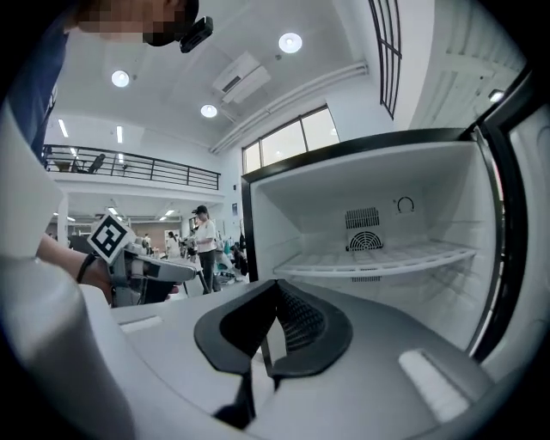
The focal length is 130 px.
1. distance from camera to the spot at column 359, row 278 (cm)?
30.0 centimeters
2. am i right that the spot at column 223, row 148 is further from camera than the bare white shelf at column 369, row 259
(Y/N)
Y
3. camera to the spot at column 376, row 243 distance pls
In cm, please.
27.8 centimeters
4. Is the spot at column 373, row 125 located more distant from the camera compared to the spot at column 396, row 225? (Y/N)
Y
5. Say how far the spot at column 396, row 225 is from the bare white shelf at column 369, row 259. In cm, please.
15.1 centimeters
